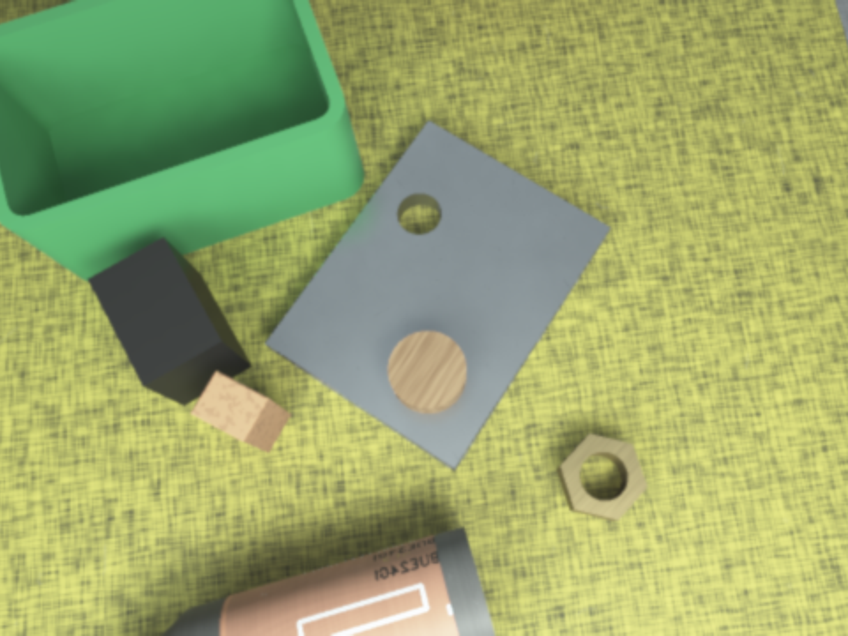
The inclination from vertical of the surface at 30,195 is 0 degrees.
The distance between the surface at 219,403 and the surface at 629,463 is 20.3 cm.
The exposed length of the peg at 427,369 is 1.8 cm.
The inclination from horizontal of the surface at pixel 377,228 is 0 degrees.
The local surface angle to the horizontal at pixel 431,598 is 14 degrees.
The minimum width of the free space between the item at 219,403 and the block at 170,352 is 0.9 cm.
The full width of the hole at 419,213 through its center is 2.5 cm.
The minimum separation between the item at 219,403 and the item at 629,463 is 14.4 cm.
